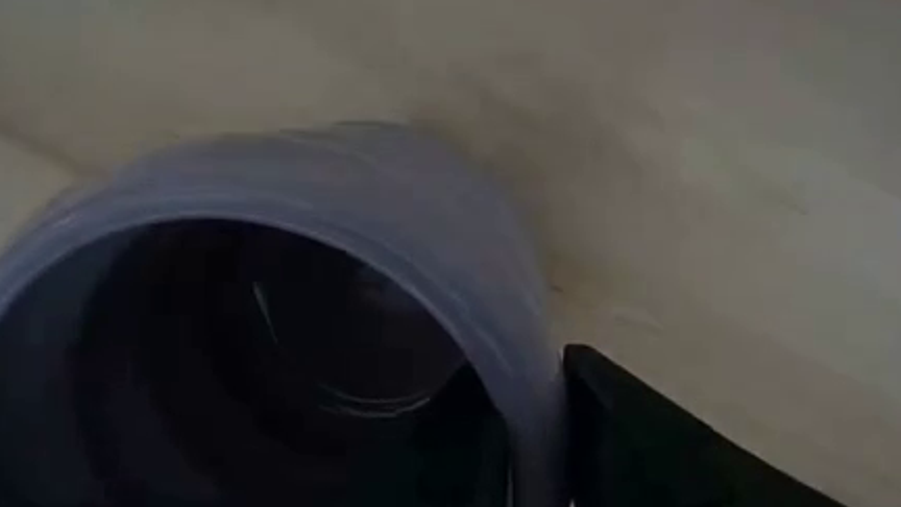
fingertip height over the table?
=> 80 mm
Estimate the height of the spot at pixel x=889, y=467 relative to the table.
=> 0 mm
